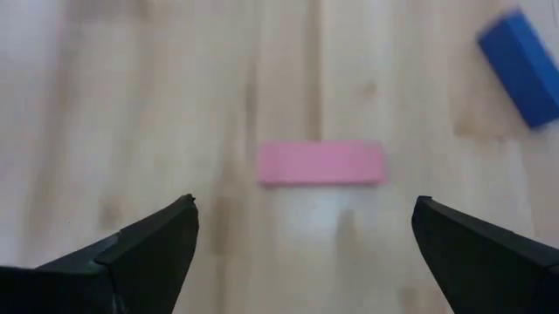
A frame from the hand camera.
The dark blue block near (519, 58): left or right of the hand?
Right.
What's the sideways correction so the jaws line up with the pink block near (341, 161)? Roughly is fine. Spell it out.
Twenty-four millimetres to the right.
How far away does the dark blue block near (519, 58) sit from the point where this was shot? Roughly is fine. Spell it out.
One hundred seventy-six millimetres.
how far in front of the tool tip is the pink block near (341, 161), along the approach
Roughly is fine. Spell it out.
Fifty-six millimetres.
